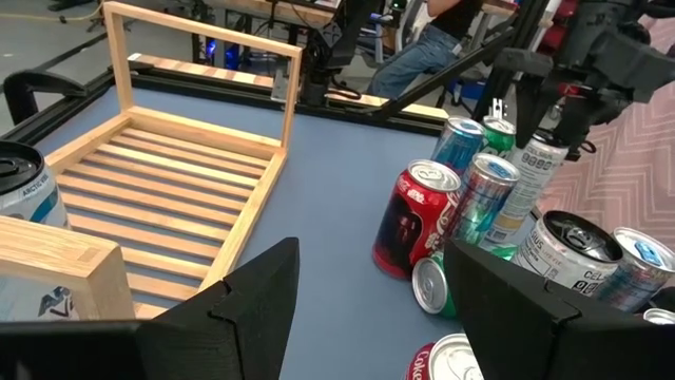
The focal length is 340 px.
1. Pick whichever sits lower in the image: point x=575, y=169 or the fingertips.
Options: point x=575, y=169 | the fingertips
the fingertips
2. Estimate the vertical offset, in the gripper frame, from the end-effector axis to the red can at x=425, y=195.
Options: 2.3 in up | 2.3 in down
2.3 in down
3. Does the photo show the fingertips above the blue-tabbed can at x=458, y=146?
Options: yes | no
no
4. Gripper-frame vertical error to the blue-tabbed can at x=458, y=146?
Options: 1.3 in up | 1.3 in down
1.3 in down
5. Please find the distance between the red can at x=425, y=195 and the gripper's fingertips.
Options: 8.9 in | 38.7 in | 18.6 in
8.9 in
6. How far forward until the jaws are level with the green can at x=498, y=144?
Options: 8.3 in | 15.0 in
15.0 in
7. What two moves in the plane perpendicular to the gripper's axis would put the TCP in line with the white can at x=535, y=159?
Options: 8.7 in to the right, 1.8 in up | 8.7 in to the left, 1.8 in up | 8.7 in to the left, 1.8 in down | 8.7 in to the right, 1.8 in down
8.7 in to the right, 1.8 in down
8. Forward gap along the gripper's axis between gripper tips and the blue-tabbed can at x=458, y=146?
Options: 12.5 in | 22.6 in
12.5 in
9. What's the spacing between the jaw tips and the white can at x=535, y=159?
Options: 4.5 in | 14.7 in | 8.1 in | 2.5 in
14.7 in
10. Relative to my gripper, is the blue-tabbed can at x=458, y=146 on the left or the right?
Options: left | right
right
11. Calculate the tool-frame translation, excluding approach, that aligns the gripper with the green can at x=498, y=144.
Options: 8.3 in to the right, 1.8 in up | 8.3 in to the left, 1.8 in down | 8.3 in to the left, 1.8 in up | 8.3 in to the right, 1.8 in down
8.3 in to the right, 1.8 in down
